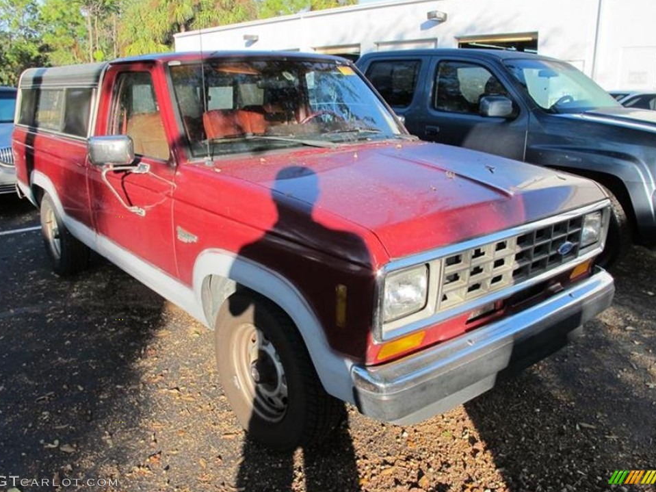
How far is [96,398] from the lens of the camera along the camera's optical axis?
3249mm

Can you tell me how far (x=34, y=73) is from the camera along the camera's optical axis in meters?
5.49

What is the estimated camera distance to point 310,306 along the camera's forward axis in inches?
88.0

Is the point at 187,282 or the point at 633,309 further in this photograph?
the point at 633,309

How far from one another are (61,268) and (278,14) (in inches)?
2207

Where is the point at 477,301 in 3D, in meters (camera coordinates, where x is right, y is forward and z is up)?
(0.63, 2.37, -0.24)

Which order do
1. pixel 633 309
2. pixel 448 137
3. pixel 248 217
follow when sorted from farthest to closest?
pixel 448 137 → pixel 633 309 → pixel 248 217

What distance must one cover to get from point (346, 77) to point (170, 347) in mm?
2292

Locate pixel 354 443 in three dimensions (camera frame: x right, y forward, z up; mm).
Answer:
(136, 2853, -1003)

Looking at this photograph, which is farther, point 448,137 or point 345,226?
point 448,137

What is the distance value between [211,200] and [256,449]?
4.16ft

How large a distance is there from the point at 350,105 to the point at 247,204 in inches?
65.7

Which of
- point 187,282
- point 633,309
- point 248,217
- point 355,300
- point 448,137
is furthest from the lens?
point 448,137

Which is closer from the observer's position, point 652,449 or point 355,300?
point 355,300

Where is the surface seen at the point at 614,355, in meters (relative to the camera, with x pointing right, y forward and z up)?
(1.89, 3.69, -0.72)

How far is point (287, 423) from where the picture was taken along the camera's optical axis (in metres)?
2.61

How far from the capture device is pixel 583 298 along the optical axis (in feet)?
9.26

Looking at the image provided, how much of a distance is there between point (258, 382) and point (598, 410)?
1886 millimetres

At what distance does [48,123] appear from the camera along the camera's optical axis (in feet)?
16.2

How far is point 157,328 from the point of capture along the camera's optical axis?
4.15 meters

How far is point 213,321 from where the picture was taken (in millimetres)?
3055

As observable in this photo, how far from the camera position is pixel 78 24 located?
5274cm

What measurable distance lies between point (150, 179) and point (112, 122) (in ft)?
3.06
